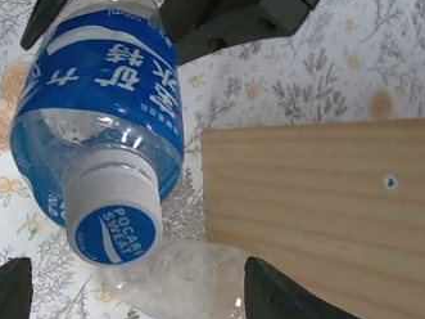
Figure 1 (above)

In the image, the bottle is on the left.
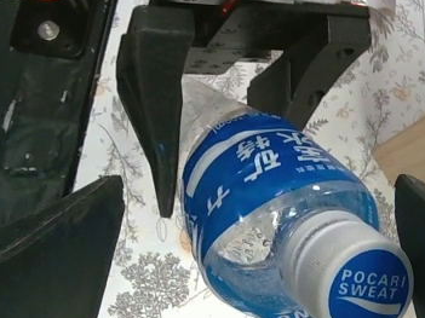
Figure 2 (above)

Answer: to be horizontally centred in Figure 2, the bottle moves left.
